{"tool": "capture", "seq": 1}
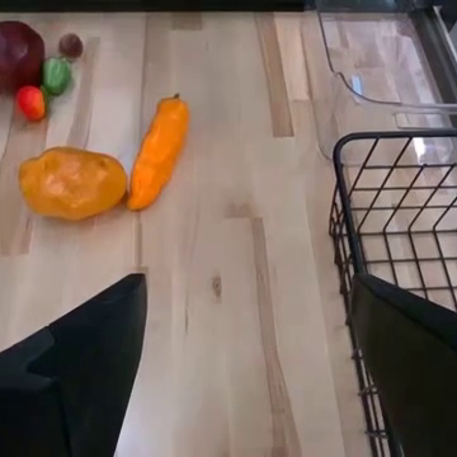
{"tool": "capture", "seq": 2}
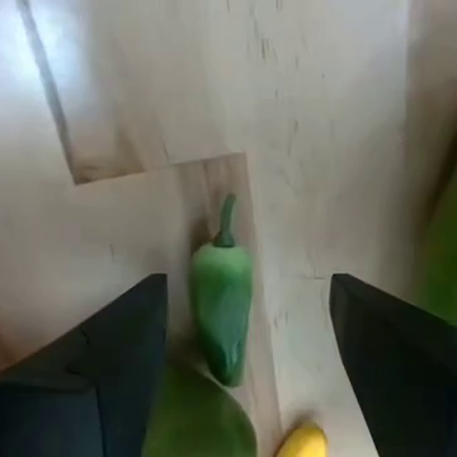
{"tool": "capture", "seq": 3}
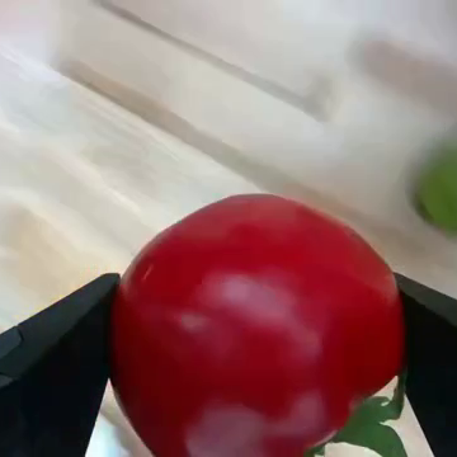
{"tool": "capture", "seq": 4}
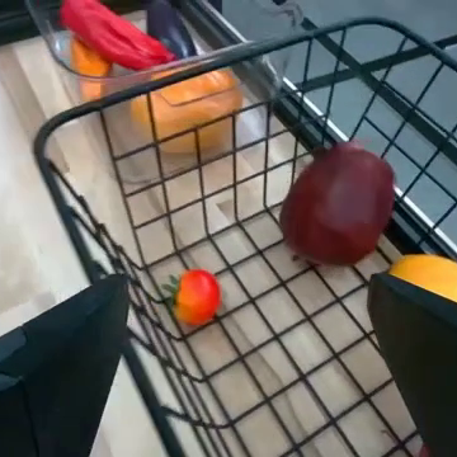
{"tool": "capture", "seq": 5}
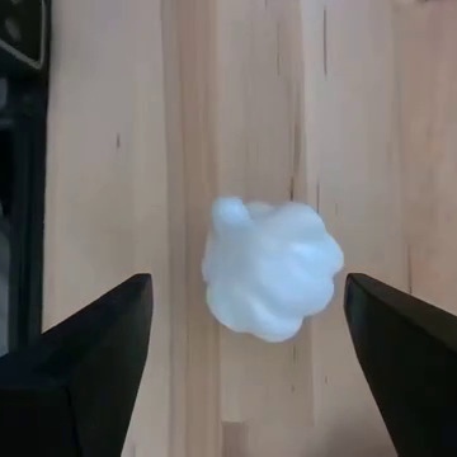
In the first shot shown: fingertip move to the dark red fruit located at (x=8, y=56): 8.9 inches to the left, 2.8 inches up, 13.8 inches forward
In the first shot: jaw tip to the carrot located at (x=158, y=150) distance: 12.1 inches
